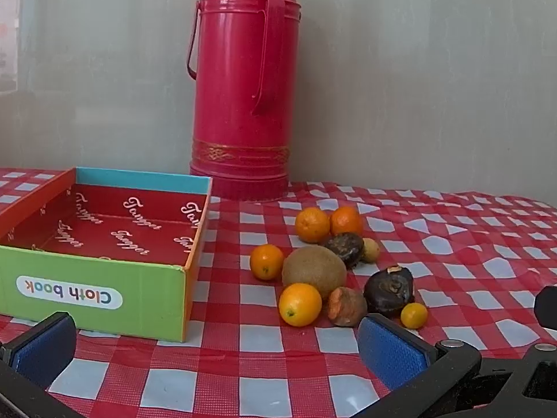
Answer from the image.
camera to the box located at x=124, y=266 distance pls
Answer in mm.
243 millimetres
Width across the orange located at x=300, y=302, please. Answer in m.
0.030 metres
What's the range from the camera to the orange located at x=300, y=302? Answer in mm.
280 millimetres
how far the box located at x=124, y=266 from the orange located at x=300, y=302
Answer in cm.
11.8 centimetres
